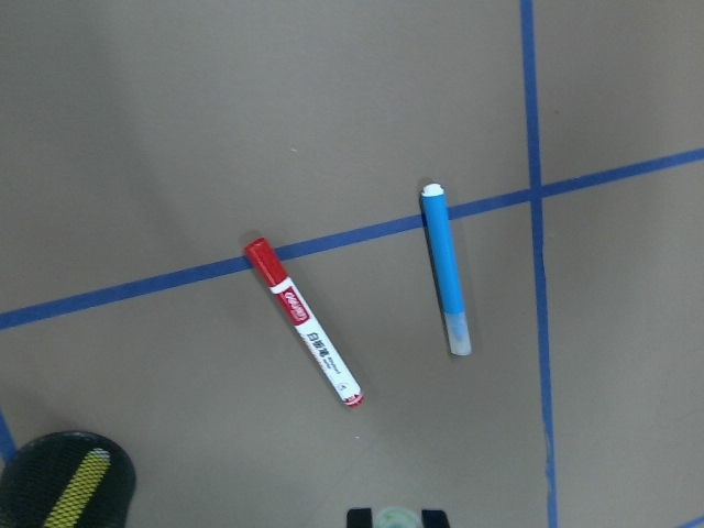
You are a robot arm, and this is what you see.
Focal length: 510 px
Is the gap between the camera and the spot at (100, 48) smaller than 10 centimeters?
No

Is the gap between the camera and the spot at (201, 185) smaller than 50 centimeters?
Yes

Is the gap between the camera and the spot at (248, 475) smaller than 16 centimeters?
No

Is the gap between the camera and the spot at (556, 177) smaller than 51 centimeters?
Yes

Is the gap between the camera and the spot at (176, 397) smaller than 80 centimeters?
Yes

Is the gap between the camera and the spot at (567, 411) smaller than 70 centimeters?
Yes

